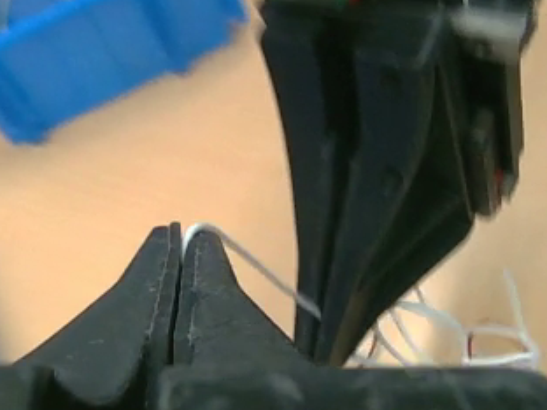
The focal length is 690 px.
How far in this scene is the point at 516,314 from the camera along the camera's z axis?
41.5 cm

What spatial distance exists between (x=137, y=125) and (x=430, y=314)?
0.896 ft

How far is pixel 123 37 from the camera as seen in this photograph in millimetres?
517

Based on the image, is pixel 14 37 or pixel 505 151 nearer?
pixel 505 151

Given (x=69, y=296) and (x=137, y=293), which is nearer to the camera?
(x=137, y=293)

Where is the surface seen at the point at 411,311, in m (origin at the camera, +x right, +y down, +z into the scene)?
(0.082, 0.064, 0.428)

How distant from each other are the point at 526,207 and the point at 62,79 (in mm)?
349

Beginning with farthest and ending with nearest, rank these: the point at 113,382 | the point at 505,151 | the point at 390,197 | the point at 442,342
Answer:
1. the point at 442,342
2. the point at 505,151
3. the point at 390,197
4. the point at 113,382

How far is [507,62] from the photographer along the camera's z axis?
0.20 meters

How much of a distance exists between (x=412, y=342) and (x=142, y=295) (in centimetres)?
33.7

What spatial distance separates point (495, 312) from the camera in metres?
0.42

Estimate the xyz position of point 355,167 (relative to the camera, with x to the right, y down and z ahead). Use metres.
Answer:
(0.024, -0.011, 0.207)

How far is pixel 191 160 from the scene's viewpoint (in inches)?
20.49

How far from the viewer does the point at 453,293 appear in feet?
1.41

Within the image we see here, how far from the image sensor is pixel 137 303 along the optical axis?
0.325 ft

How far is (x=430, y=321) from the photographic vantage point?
42.3cm

